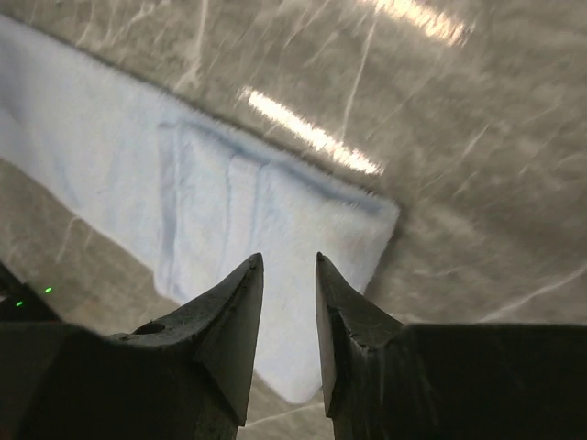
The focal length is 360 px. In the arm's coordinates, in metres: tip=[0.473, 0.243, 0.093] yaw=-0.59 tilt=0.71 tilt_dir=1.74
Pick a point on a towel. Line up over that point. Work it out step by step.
Towel: at (182, 188)
Spot straight below the gripper: (358, 207)
Error right in the image ≈ -0.136 m
Error up in the image ≈ -0.007 m (as if seen from straight overhead; perspective puts the point's pixel above the landing spot)
Image right, in the arm's axes = (cos(yaw), sin(yaw)) = (cos(-0.59), sin(-0.59)) = (0.831, -0.556)
Image up, in the arm's axes = (-sin(yaw), cos(yaw)) = (0.556, 0.831)
Move = error right * image right + error up * image up = -0.136 * (0.831, -0.556) + (-0.007) * (0.556, 0.831) = (-0.117, 0.070) m
Target = tip + move = (0.473, 0.243) + (-0.117, 0.070) = (0.356, 0.313) m
Length of the move = sqrt((-0.117)^2 + 0.070^2) = 0.136 m
Lined up to begin with (within 0.02 m)? 0.136 >= 0.02, so no
